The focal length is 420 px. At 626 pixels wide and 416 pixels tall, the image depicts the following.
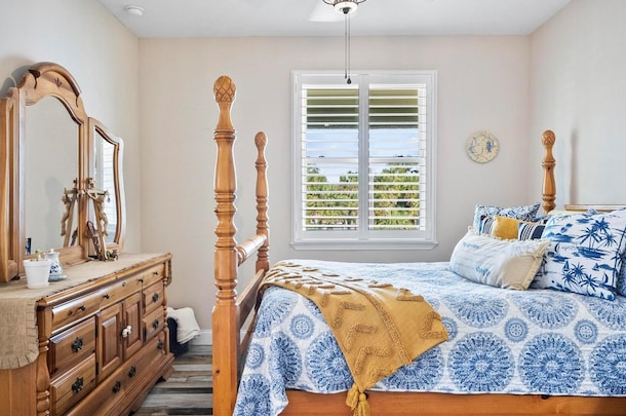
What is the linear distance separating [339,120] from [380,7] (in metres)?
0.94

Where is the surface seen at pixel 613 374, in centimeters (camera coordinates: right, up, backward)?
(121, -67, -169)

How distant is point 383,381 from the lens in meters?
1.68

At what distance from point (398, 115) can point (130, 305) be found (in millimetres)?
2562

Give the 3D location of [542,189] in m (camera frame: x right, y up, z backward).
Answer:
(1.80, 0.15, -3.30)

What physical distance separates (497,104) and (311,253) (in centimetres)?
206

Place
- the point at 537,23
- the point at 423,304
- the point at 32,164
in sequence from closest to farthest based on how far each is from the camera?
1. the point at 423,304
2. the point at 32,164
3. the point at 537,23

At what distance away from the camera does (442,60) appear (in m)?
3.63

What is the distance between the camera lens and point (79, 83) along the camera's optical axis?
2.77 metres

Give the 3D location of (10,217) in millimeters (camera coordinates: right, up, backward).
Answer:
(-1380, -42, -1904)

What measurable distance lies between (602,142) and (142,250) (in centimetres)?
359

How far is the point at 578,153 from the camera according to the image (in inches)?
118

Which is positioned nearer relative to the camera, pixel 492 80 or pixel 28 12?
pixel 28 12

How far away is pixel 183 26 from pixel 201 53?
0.29 metres

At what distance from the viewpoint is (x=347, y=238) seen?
3659mm

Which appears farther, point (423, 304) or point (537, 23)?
point (537, 23)

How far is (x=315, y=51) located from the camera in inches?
143

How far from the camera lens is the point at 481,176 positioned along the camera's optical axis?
12.0 ft

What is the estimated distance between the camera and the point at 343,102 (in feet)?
11.9

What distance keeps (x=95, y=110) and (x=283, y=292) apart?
2119 mm

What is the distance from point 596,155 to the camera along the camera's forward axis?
280 cm

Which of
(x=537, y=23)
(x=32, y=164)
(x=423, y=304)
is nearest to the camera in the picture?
(x=423, y=304)
